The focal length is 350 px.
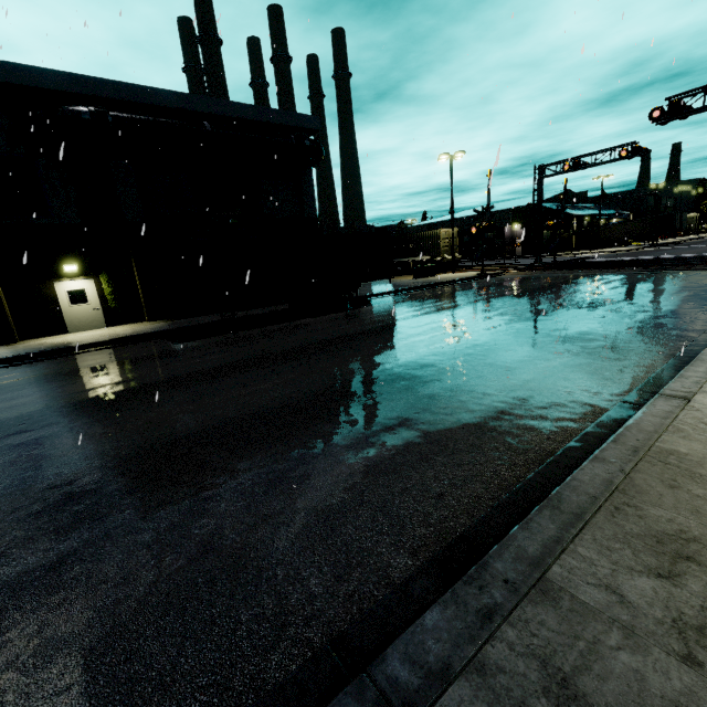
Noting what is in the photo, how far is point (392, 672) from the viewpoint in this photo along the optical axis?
6.06ft

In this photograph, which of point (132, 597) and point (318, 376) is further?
point (318, 376)

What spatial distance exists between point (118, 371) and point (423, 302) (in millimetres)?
13103

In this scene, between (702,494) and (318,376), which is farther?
(318,376)

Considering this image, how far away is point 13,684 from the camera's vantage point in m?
2.24

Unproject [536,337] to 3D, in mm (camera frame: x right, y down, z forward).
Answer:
(4723, -414, 9133)

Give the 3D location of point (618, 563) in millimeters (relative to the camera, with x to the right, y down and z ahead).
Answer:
(1764, 1403, 2357)

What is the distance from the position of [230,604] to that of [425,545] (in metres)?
1.59

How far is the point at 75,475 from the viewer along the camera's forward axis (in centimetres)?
464

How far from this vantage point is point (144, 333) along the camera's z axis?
14469 millimetres

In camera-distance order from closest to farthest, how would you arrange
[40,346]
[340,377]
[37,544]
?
[37,544] → [340,377] → [40,346]

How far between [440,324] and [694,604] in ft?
33.6

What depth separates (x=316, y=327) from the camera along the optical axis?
44.6 feet

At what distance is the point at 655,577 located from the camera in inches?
88.3

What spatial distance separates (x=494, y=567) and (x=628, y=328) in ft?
30.6

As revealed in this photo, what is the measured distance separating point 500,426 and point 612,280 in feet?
63.1

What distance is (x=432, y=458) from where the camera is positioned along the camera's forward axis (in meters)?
4.23

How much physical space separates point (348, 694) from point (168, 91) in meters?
22.3

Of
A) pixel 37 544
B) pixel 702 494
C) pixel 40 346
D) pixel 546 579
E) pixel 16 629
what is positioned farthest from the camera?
pixel 40 346

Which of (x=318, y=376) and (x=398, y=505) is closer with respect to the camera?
(x=398, y=505)

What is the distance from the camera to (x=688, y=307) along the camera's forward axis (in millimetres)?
10812

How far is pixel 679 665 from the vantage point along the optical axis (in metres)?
1.78

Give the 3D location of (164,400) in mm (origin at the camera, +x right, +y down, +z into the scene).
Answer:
(-3835, 950, 7156)
